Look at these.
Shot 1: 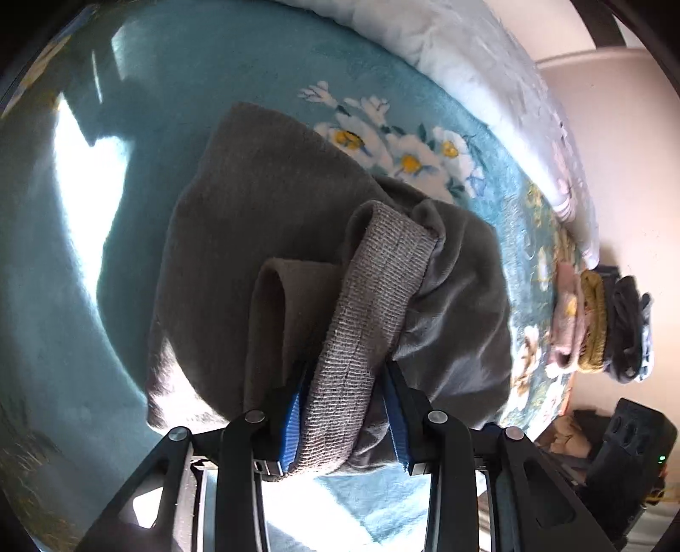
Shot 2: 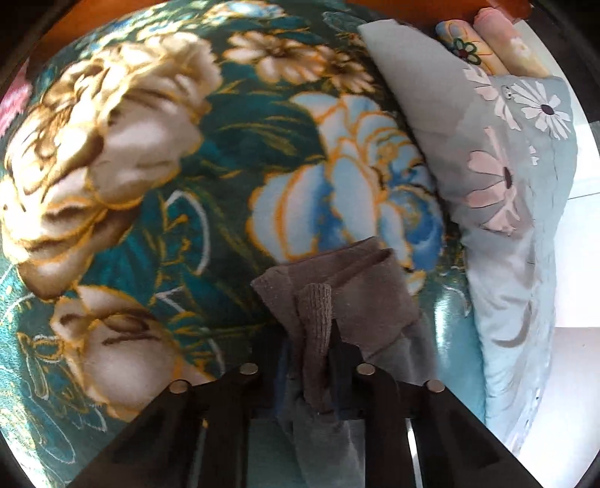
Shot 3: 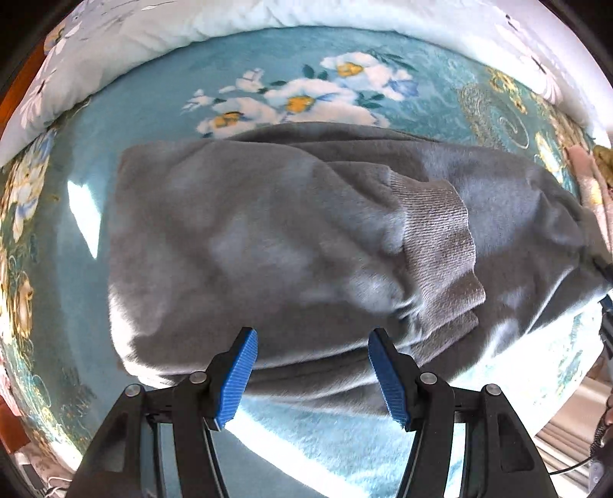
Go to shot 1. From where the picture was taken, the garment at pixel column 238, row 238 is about thirteen centimetres away.
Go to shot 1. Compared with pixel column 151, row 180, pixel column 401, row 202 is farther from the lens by seven centimetres.
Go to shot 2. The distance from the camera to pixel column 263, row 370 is eight centimetres.
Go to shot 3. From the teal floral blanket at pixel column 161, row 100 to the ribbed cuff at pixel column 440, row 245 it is thirty-two centimetres.
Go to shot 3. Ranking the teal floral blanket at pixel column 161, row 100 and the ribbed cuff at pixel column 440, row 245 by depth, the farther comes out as the teal floral blanket.
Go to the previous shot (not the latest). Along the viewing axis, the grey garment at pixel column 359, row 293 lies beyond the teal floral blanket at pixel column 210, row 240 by three centimetres.
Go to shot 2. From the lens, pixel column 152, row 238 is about nine centimetres away.
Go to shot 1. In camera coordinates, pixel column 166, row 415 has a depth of eleven centimetres.
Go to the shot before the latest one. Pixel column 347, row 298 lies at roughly twelve centimetres from the camera.
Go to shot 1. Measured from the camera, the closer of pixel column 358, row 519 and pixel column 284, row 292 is pixel column 284, row 292.
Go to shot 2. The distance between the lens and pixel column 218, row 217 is ten centimetres.
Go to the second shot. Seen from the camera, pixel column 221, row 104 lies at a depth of ten centimetres.
